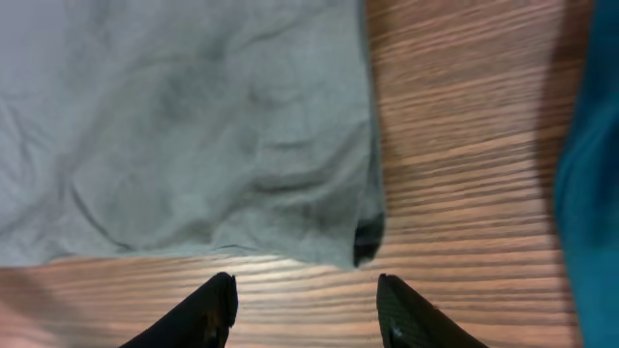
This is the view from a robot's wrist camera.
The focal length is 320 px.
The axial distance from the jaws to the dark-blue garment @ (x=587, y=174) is four centimetres.
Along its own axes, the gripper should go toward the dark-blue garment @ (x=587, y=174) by eleven centimetres to the right and two centimetres up.
